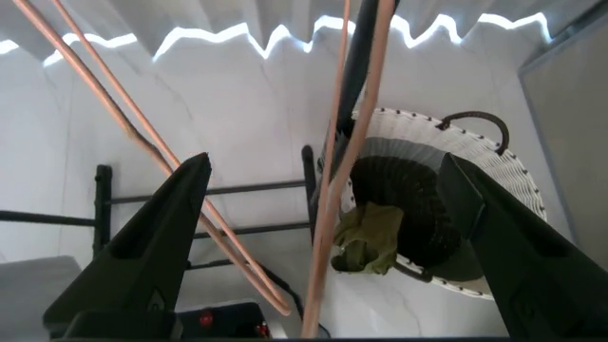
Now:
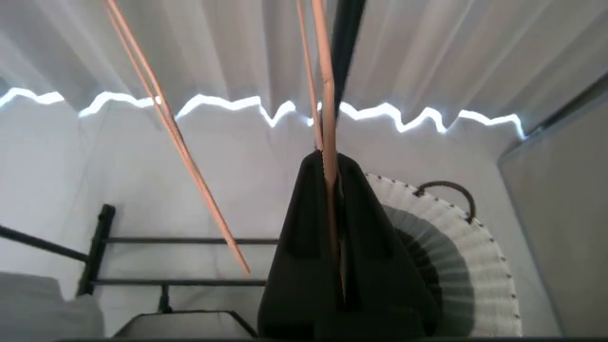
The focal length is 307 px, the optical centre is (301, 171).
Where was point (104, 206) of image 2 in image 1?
[99, 167]
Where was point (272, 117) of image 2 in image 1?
[264, 46]
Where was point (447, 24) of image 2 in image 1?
out of view
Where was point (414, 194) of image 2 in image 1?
[437, 127]
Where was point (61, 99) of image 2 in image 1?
[15, 47]
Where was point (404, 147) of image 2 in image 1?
[415, 67]
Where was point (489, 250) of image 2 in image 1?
[521, 181]
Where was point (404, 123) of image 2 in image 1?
[413, 36]
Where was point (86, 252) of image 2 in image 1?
[92, 216]
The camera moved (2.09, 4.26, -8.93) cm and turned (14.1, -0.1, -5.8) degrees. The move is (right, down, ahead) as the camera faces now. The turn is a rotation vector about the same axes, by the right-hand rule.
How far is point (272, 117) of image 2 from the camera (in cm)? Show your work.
In image 1: (264, 46)
Lens distortion: small
Corrected for the turn = (264, 46) rotated by (-14.1, 0.1, 5.8) degrees = (275, 125)
Disparity in y = 125 − 117 = 8 px, too small to triangulate
Estimated depth ≈ 133.1 cm
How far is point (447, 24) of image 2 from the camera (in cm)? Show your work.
In image 1: out of view, so can't triangulate
Estimated depth ≈ 93.1 cm
